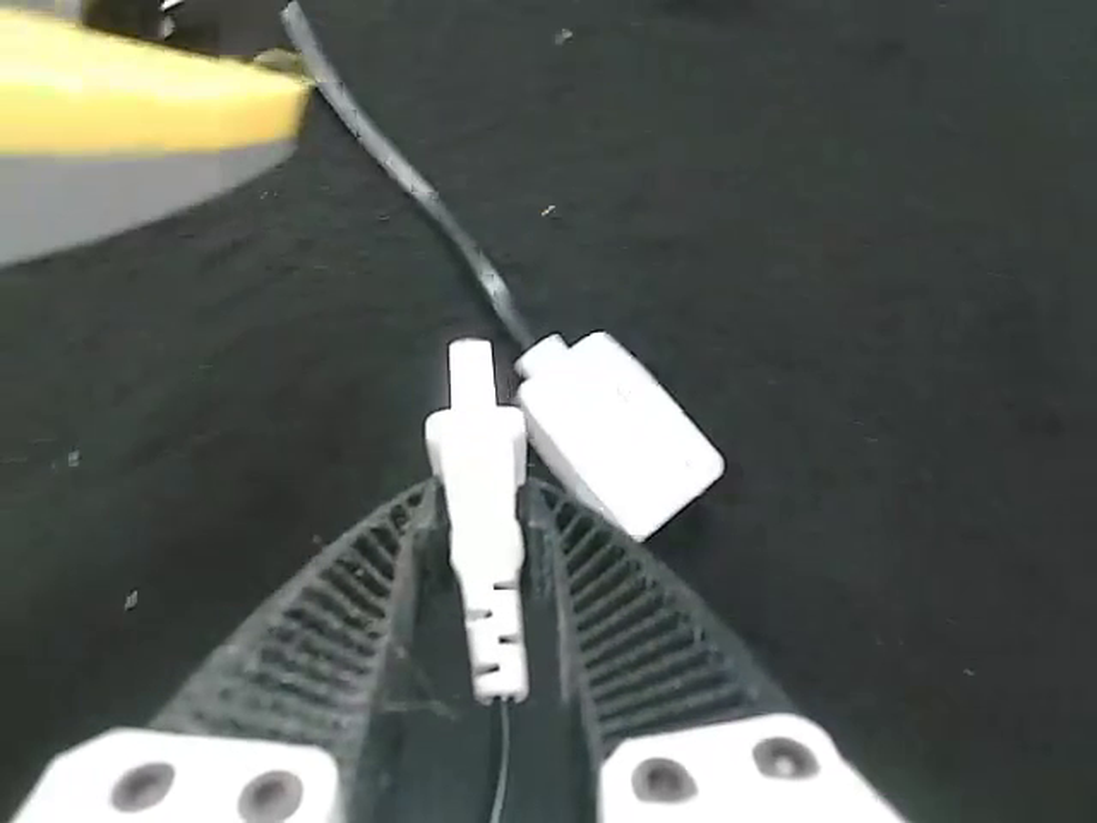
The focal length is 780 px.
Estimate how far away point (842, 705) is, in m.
0.190
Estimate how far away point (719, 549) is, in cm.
20.0
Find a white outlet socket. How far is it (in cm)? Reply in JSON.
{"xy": [621, 434], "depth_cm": 18.8}
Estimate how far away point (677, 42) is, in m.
0.255
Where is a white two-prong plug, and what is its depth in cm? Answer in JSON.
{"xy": [477, 453], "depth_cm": 12.1}
